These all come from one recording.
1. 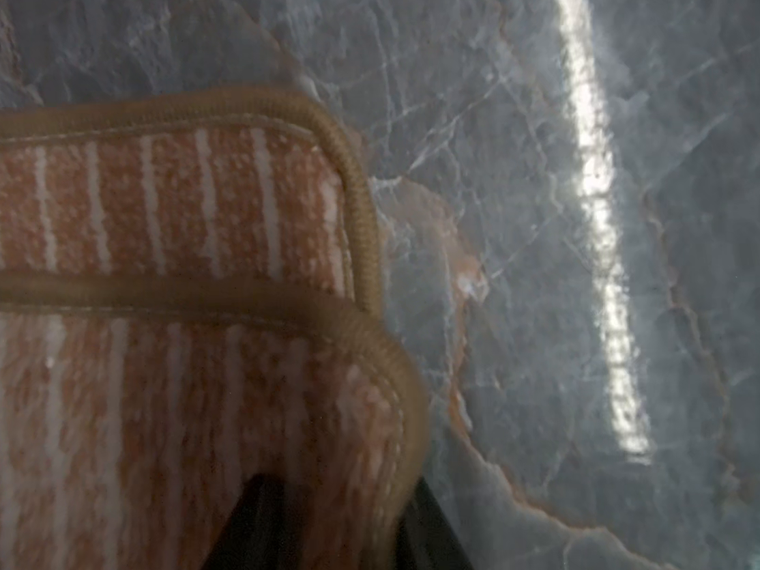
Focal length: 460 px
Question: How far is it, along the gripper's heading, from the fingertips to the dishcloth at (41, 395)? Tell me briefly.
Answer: About 1.3 centimetres, forward only.

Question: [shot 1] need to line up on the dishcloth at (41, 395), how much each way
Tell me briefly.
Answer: Move 6.5 centimetres to the left and 1.3 centimetres up to align with the dishcloth at (41, 395).

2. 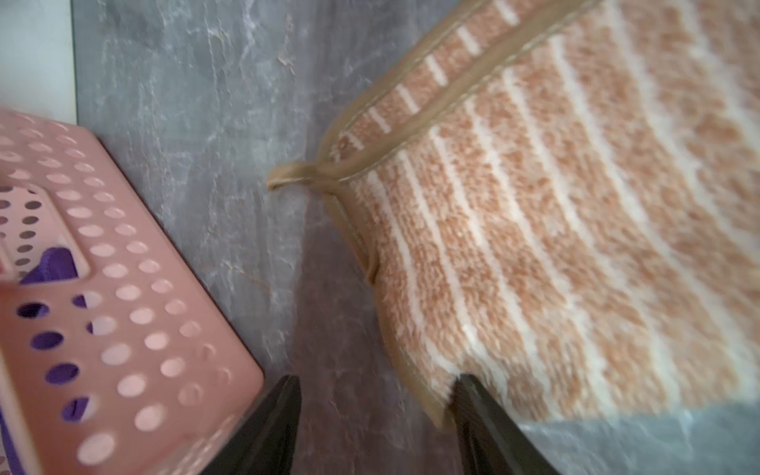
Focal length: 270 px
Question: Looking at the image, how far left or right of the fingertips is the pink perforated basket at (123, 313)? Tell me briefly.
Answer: Looks like 11.6 centimetres to the left.

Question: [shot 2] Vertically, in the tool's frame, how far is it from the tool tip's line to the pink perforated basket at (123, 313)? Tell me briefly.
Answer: Approximately 0.4 centimetres up.

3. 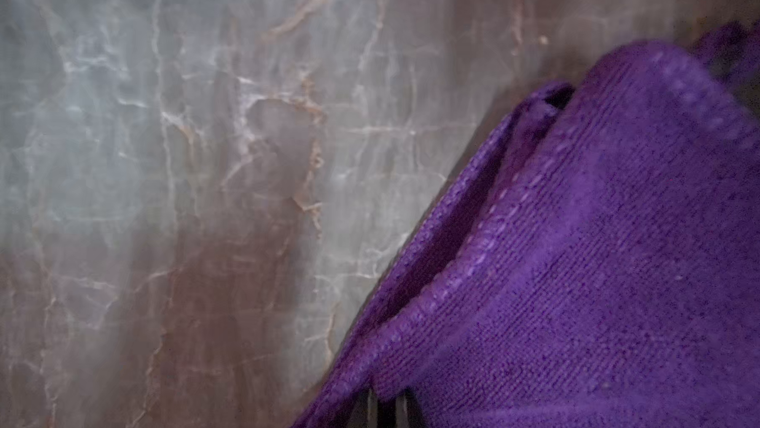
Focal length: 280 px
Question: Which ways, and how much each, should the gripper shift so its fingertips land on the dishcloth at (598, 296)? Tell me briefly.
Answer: 6.1 centimetres to the right, 3.7 centimetres up and 0.4 centimetres forward to reach the dishcloth at (598, 296).

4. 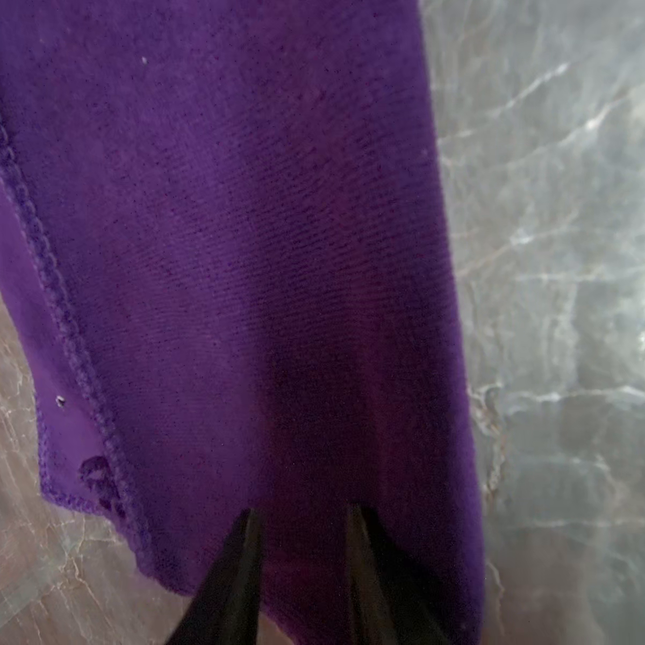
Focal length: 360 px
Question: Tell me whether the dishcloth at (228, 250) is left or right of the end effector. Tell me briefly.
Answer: Left.

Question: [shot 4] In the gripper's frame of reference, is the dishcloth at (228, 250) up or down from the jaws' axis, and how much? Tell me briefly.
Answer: I'd say 6.3 centimetres up.

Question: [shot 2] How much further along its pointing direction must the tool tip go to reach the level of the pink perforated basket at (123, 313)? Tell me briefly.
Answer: Something like 3.0 centimetres.

